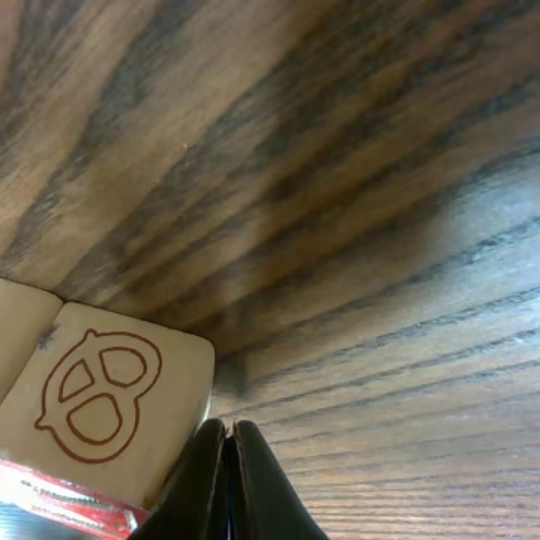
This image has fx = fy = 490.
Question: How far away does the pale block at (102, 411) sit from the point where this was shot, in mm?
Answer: 80

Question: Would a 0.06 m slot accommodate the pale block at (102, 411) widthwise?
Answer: Yes

